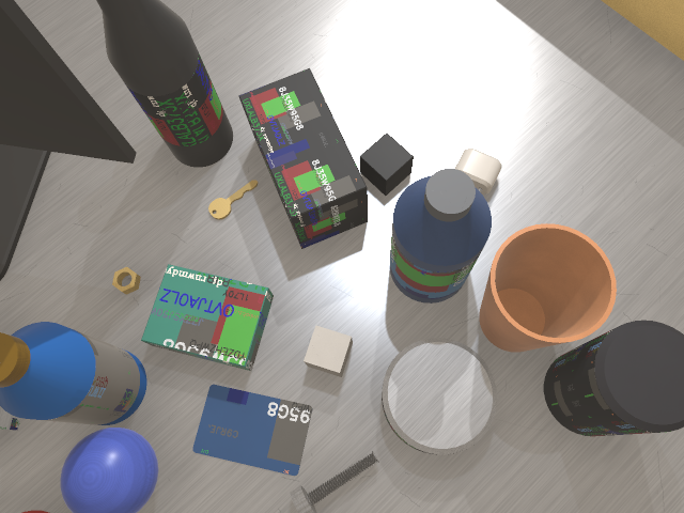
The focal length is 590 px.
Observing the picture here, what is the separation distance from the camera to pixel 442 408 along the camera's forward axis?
1.420 ft

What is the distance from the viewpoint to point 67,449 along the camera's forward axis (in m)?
0.472

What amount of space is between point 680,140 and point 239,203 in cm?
39.7

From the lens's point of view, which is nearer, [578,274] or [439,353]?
[578,274]

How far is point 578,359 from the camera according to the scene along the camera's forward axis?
1.286 ft

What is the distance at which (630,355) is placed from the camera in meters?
0.353

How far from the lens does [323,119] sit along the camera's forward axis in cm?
47.0

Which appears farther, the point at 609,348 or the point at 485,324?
the point at 485,324

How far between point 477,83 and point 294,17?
193mm

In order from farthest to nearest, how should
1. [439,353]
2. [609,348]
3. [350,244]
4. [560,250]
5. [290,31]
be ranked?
[290,31] > [350,244] > [439,353] > [560,250] > [609,348]

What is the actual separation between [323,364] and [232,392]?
8.3 centimetres

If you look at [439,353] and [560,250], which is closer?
[560,250]

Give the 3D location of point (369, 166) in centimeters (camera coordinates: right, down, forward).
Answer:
(2.3, -7.7, 50.2)

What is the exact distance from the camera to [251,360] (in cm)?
47.5

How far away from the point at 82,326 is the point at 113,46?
236mm

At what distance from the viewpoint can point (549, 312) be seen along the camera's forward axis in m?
0.471

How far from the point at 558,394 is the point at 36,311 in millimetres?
430

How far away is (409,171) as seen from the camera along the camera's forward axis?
0.524 metres

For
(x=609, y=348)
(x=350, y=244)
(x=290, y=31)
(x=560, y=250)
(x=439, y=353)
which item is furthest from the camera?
(x=290, y=31)

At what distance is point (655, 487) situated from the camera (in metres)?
0.441

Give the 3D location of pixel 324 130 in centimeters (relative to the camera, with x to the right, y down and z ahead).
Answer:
(-1.4, -9.9, 46.6)

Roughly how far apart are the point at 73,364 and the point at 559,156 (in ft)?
1.397

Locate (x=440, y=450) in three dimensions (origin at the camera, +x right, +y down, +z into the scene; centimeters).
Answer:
(7.1, 13.9, 42.5)
